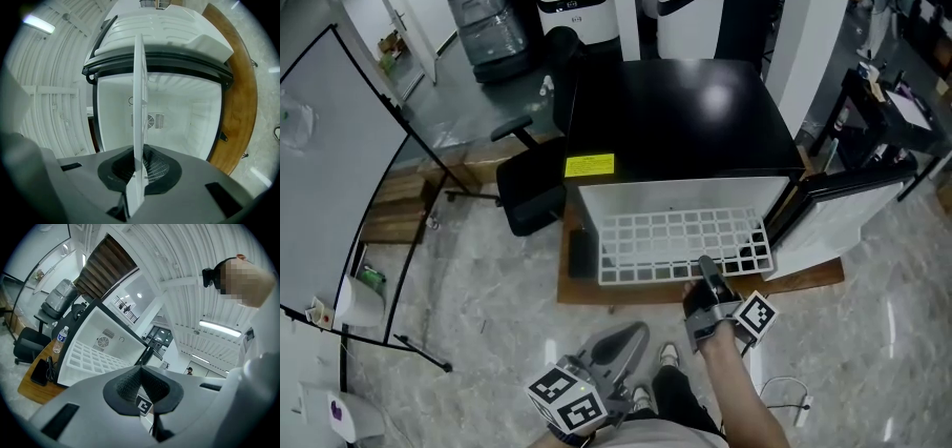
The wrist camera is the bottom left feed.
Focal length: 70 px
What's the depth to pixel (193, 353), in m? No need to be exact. 3.66 meters
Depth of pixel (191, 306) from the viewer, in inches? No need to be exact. 61 inches
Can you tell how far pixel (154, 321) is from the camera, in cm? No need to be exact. 468 centimeters
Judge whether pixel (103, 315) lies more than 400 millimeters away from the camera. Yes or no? no
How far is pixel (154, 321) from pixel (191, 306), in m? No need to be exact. 3.17 meters
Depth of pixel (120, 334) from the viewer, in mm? 519 millimeters
